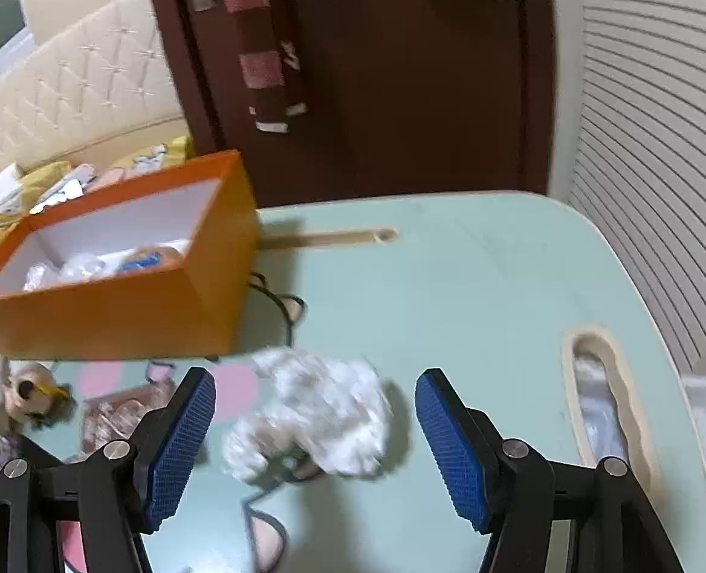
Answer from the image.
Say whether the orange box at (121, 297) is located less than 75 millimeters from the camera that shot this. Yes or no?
No.
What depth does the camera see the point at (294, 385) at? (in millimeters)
Maybe 140 millimeters.
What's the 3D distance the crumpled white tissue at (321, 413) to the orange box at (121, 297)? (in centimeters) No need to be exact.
approx 11 centimeters
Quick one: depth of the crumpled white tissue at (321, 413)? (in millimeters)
I'd estimate 141 millimeters.
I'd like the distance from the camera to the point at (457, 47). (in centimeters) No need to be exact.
Roughly 59 centimeters from the viewpoint.
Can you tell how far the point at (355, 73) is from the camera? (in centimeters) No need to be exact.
I'd estimate 65 centimeters.
